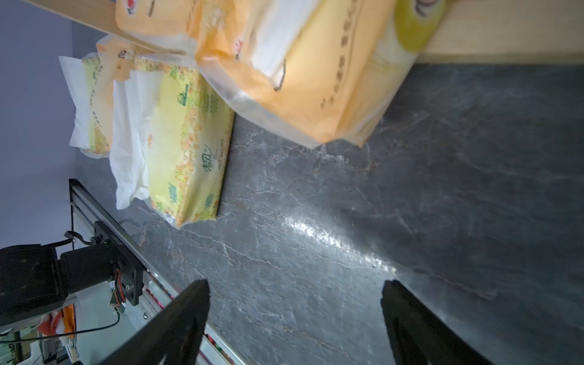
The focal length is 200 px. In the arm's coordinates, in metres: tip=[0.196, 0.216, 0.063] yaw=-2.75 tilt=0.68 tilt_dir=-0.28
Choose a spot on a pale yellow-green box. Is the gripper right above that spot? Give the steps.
Pale yellow-green box: at (186, 151)
Going straight down, the gripper lands at: (335, 254)
Offset right in the picture ≈ -0.106 m
Offset up in the picture ≈ 0.066 m
Picture right, in the arm's axes = (cos(yaw), sin(yaw)) = (cos(-2.75), sin(-2.75)) = (-0.924, -0.382)
Picture up, in the arm's axes = (-sin(yaw), cos(yaw)) = (0.382, -0.924)
Move = offset right × picture right + offset up × picture up = -0.106 × (-0.924, -0.382) + 0.066 × (0.382, -0.924) = (0.123, -0.020) m
New position = tip + move = (0.196, 0.216) + (0.123, -0.020) = (0.319, 0.196) m
Length of the move = √(0.123² + (-0.020)²) = 0.125 m
Lined up (within 0.02 m)? 0.125 ≥ 0.02, so no
